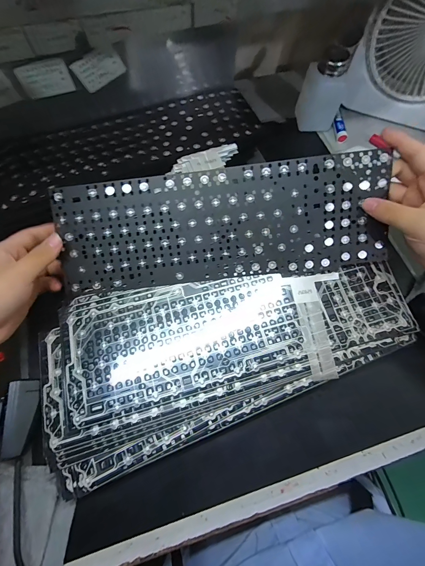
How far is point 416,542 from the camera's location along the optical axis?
0.230 metres

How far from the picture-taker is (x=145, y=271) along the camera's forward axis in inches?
12.12

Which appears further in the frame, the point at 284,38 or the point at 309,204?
the point at 284,38

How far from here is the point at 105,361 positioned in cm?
28.0

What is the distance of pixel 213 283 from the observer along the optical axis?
31.1 cm

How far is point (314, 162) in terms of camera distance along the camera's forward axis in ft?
0.931

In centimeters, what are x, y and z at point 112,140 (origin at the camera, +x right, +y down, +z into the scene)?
(-14.6, -20.8, 39.5)

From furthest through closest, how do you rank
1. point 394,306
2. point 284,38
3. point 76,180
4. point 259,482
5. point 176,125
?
1. point 284,38
2. point 176,125
3. point 76,180
4. point 394,306
5. point 259,482

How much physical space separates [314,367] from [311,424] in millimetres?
61

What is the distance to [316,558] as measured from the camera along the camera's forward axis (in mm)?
241

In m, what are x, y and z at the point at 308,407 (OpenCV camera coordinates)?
(0.103, 0.134, 0.291)

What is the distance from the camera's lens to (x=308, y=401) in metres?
0.293

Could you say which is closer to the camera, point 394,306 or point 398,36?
point 394,306

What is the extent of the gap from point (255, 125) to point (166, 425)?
0.412m

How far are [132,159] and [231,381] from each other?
12.48 inches

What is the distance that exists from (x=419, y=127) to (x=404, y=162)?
0.274m

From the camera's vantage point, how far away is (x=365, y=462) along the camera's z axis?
27.3 cm

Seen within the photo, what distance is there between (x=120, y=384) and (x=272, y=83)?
0.583 meters

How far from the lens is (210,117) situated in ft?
1.326

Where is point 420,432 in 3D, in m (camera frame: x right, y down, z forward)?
(0.219, 0.158, 0.285)

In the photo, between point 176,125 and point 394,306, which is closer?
point 394,306

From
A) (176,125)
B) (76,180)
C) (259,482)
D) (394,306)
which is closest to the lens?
(259,482)

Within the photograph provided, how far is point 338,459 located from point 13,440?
12.39 inches
